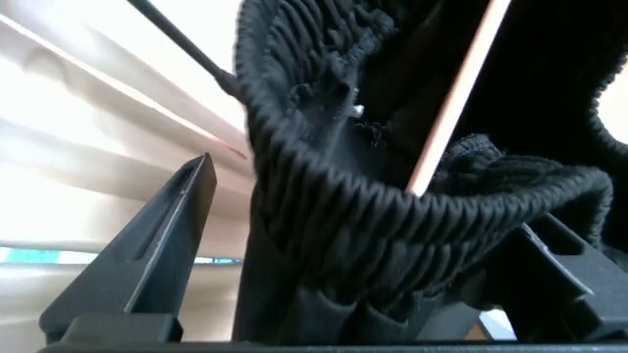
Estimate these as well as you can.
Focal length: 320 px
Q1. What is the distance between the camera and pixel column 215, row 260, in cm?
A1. Estimated at 95.6 cm.

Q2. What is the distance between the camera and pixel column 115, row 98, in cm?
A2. Estimated at 65.0 cm.

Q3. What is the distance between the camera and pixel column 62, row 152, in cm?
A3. Estimated at 54.9 cm.

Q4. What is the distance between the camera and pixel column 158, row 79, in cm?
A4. Estimated at 69.5 cm.

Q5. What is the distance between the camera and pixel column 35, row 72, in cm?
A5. Estimated at 50.5 cm.

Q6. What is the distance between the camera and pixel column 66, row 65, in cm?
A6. Estimated at 53.9 cm.

